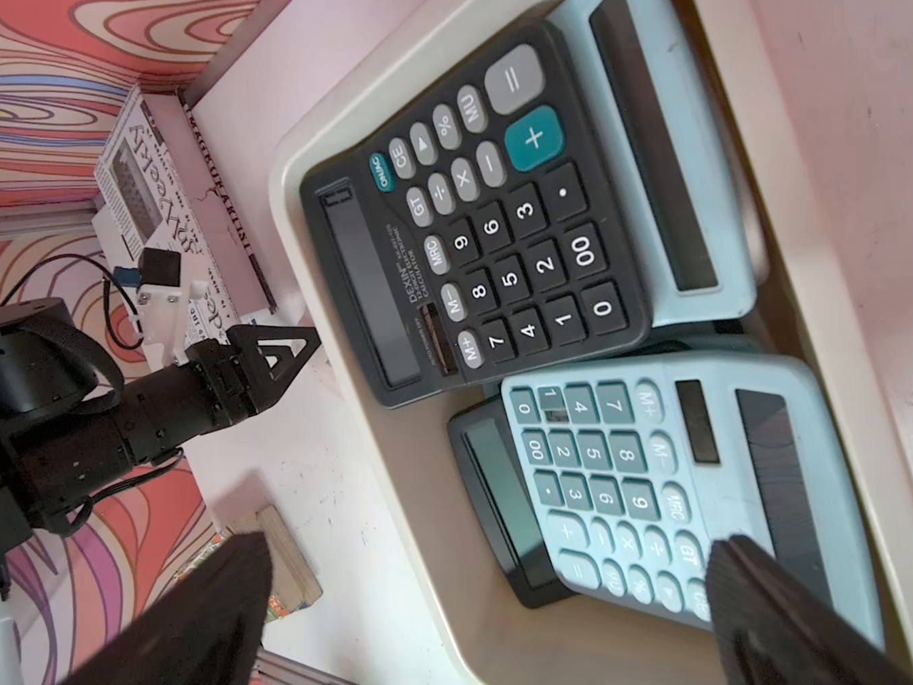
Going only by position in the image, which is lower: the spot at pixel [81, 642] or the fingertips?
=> The spot at pixel [81, 642] is lower in the image.
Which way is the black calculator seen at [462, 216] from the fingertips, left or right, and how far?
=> I'd say 0.017 m to the left.
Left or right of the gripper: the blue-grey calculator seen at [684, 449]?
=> Easy: right.
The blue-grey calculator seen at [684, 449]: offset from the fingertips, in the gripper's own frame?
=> It's 0.076 m to the right, 0.046 m down and 0.081 m forward.
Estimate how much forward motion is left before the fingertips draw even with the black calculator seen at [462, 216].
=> Roughly 0.132 m.
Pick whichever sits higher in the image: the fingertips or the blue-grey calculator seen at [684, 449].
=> The blue-grey calculator seen at [684, 449] is higher in the image.
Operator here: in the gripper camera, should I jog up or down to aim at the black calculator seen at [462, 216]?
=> In the picture, up.
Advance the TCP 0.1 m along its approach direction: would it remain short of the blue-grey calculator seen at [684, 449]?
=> no
